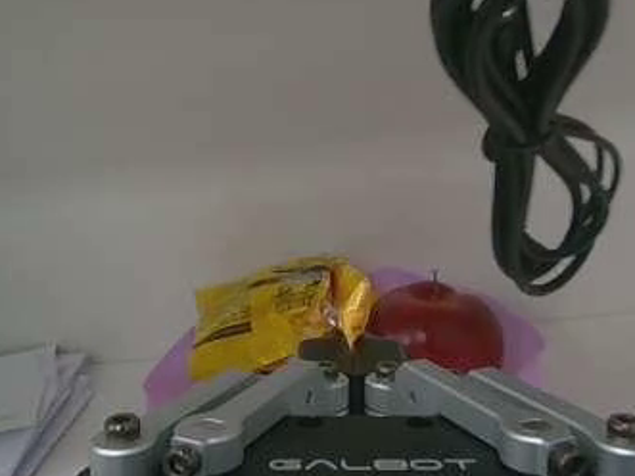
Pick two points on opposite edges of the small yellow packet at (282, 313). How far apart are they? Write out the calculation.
Actual span ~ 10.2 cm
Endpoints: (194, 341), (370, 287)
Span in the image = sqrt((370 - 194)**2 + (341 - 287)**2) = 184 px
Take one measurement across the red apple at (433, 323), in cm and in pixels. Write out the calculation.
Actual span ~ 7.0 cm
Endpoints: (380, 298), (502, 355)
Span in the image = sqrt((502 - 380)**2 + (355 - 298)**2) = 135 px
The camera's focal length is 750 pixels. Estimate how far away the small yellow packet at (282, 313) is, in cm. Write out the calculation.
Depth = focal length * actual span / span in the image = 750 * 10.2 / 184 = 41.6 cm
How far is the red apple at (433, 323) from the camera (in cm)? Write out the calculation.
Depth = focal length * actual span / span in the image = 750 * 7.0 / 135 = 38.9 cm
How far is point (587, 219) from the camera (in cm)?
24.2
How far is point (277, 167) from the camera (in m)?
0.481
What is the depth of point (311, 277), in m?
0.439
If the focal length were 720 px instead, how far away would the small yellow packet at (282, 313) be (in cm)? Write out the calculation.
Depth = focal length * actual span / span in the image = 720 * 10.2 / 184 = 39.9 cm
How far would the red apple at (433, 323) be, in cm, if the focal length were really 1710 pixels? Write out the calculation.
Depth = focal length * actual span / span in the image = 1710 * 7.0 / 135 = 88.7 cm
